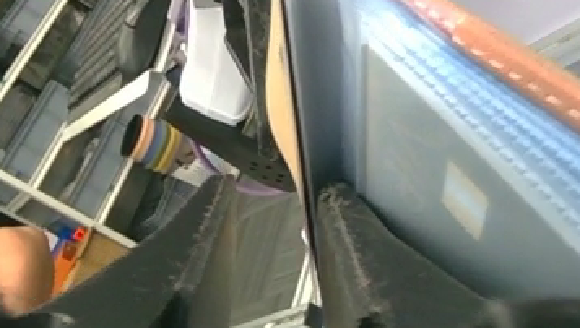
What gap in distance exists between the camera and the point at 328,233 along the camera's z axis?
10.7cm

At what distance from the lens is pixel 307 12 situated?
0.364 ft

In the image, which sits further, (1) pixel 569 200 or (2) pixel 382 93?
(2) pixel 382 93

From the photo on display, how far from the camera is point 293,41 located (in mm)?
115

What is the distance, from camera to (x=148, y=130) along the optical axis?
363.7 centimetres

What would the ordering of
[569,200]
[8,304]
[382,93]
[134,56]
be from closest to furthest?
[569,200]
[382,93]
[134,56]
[8,304]

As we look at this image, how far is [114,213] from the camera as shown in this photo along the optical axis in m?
3.88

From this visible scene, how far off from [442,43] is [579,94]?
0.02 metres

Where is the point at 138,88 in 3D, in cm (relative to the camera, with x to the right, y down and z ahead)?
(-14.1, -7.1, 65.1)

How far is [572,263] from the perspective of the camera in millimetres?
78

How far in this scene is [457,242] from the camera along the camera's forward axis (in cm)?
10.2

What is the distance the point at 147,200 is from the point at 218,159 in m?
3.62

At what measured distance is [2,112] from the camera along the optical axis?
3.78 metres

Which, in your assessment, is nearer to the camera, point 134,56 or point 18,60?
point 134,56

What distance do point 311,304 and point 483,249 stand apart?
0.79 m

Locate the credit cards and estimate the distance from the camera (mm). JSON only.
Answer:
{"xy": [517, 190], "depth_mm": 83}

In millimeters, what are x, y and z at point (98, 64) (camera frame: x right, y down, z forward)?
(-235, -123, 852)
